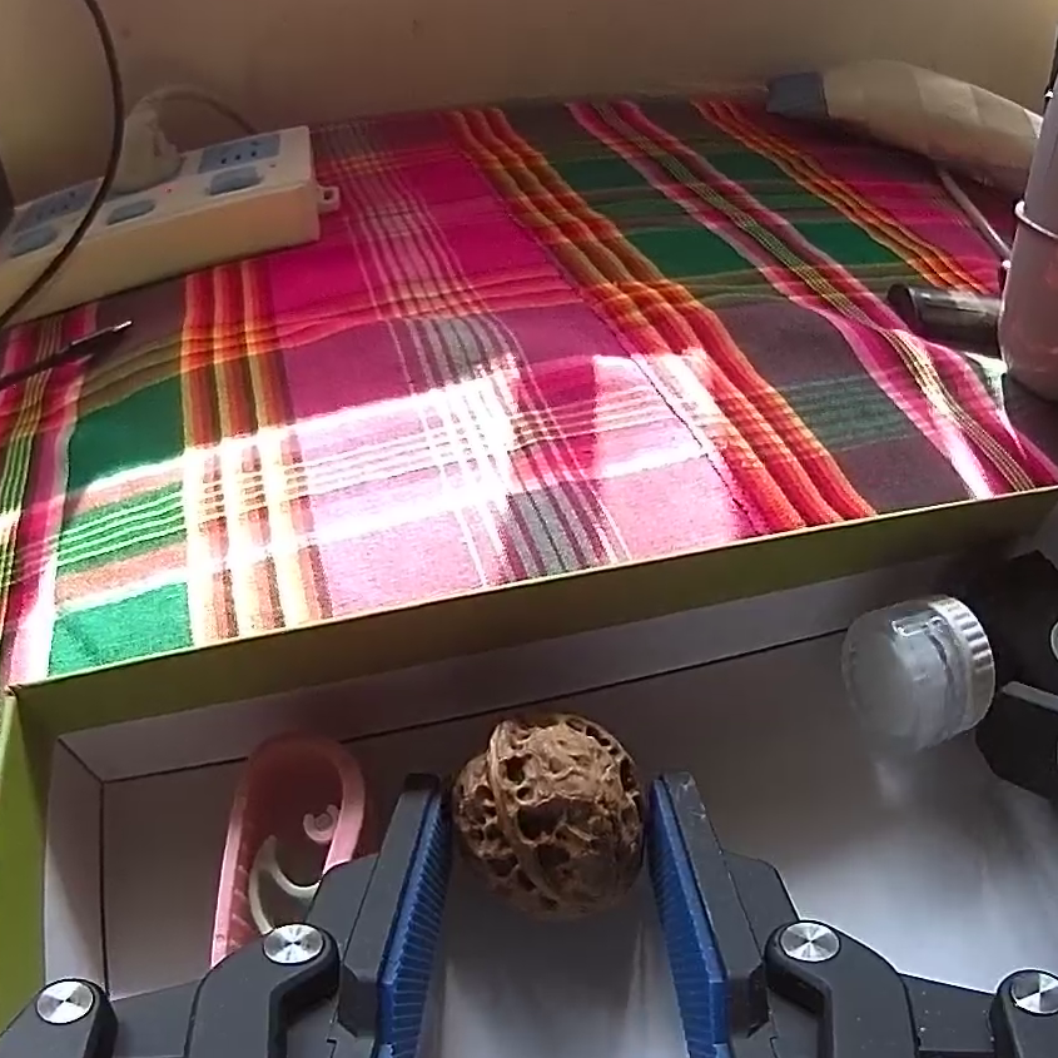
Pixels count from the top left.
- will need to grip the walnut at (x=550, y=824), how wide is it
Measure in centimeters. Answer in JSON.
- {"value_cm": 2.7}
